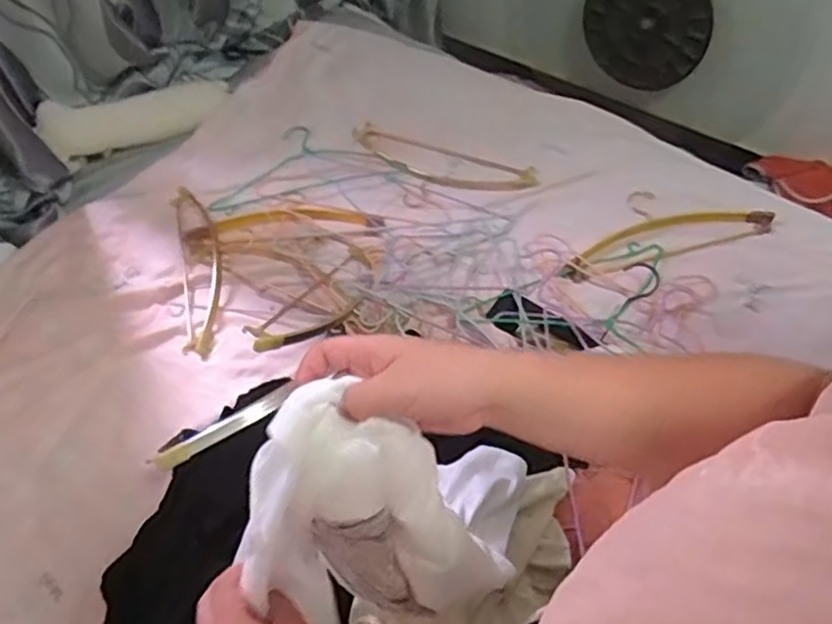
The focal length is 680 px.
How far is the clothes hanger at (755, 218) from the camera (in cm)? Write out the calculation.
Opposite edges: (559, 272), (775, 214)
Real size ≈ 37.9 cm
Size in the image = √((775 - 559)² + (272 - 214)²) = 224 px
Depth = focal length × real size / size in the image = 680 × 37.9 / 224 = 115.1 cm
